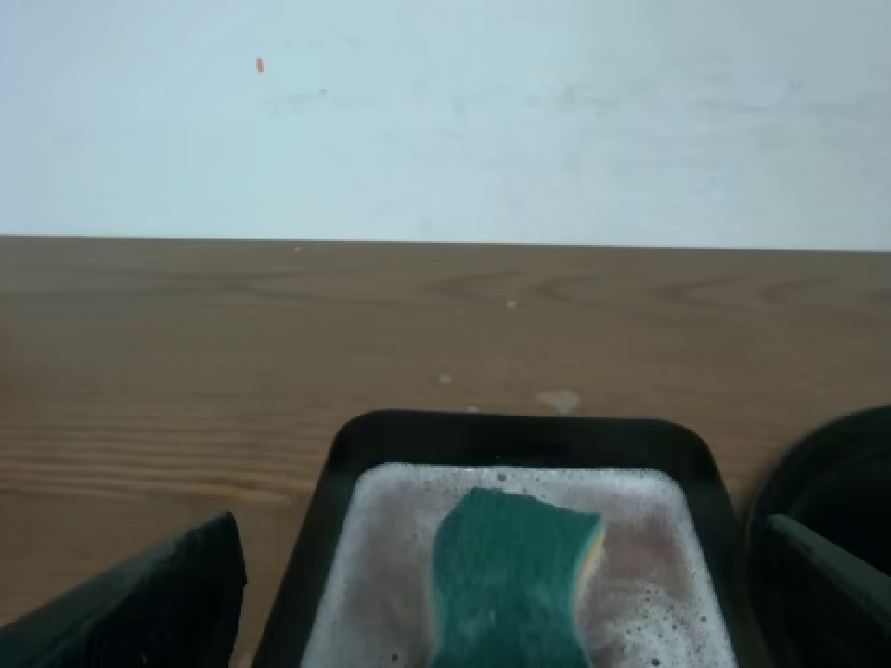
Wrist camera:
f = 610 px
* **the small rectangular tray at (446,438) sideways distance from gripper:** Left 1.1 inches.
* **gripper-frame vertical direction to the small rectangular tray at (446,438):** Down.
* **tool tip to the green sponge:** 6.7 inches.
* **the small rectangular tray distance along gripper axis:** 7.7 inches.
